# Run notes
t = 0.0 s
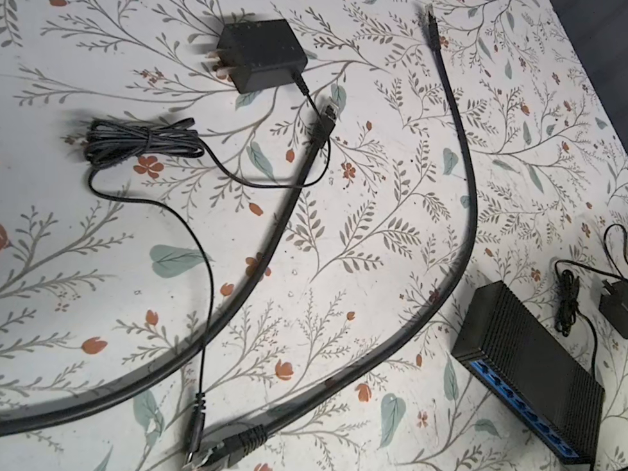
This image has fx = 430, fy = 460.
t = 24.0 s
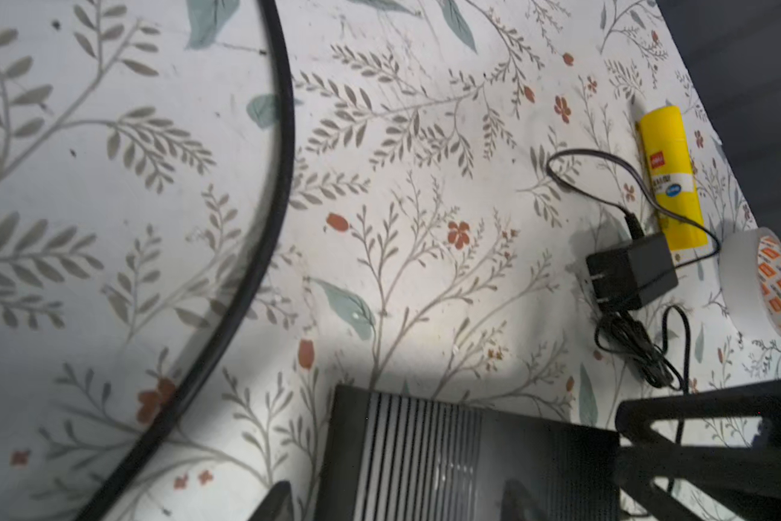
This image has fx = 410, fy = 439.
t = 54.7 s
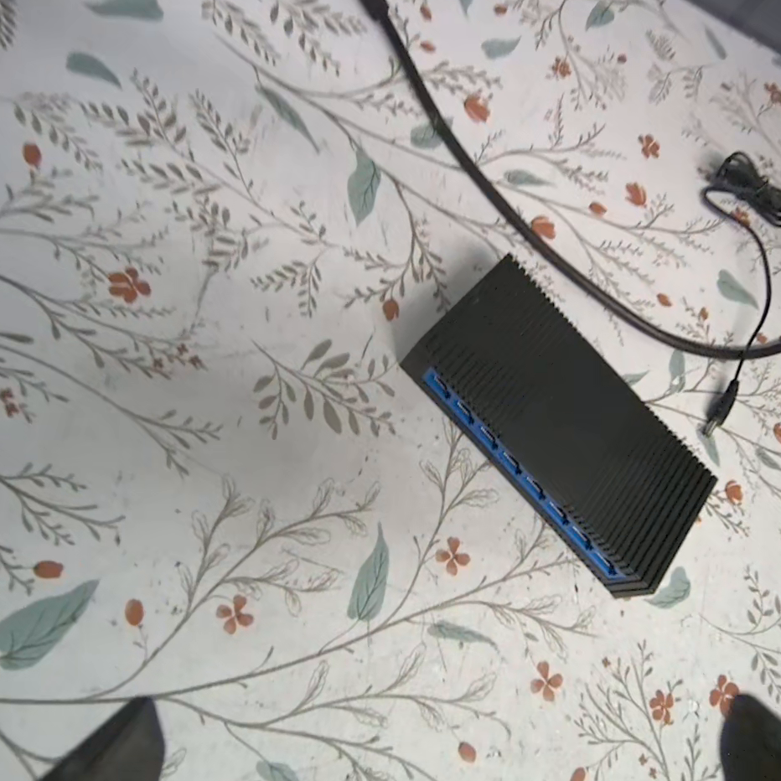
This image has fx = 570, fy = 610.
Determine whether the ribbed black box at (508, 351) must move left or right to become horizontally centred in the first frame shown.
left
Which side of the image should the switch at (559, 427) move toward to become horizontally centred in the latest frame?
left
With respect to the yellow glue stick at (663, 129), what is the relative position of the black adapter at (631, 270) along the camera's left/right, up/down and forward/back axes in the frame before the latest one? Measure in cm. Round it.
left: 6 cm; down: 9 cm; back: 6 cm
